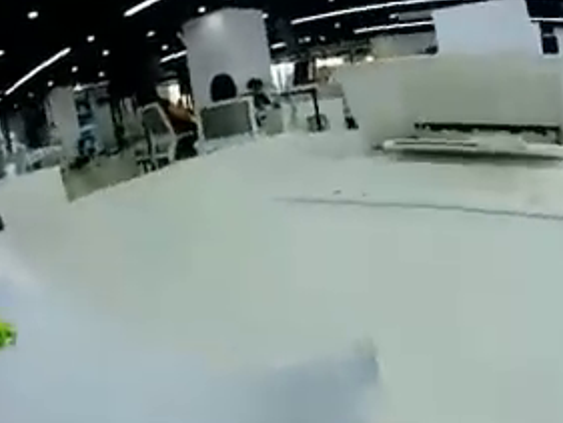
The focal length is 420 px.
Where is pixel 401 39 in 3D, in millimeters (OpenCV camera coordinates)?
(1738, -2617, 5761)

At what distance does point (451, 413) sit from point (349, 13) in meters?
6.572

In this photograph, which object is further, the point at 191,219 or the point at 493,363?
the point at 191,219

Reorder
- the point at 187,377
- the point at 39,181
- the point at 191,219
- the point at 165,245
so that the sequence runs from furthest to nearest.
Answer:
the point at 39,181 → the point at 191,219 → the point at 165,245 → the point at 187,377

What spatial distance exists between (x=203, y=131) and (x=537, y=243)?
3064mm

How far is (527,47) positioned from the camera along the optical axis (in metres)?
0.691

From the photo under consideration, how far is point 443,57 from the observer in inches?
21.85

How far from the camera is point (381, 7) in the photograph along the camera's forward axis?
18.651 feet

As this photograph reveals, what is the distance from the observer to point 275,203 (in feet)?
1.434

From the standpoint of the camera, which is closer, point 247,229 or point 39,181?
point 247,229

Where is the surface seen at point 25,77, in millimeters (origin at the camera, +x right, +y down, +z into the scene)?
(-3589, -1991, 4945)

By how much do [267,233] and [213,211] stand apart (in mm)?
120

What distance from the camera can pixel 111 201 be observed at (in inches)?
24.45

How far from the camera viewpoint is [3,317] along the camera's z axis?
0.262m

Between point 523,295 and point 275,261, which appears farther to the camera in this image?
point 275,261

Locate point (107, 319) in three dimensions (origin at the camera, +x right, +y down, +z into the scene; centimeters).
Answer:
(-10.7, 6.3, 23.7)

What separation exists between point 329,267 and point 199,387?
0.125 meters

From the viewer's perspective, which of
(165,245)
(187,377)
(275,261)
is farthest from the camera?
(165,245)

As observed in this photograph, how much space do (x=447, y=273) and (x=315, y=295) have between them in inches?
3.07

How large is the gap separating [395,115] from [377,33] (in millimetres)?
5876

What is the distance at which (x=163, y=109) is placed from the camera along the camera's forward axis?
11.564 feet

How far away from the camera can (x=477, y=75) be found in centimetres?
54.8

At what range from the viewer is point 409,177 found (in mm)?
468
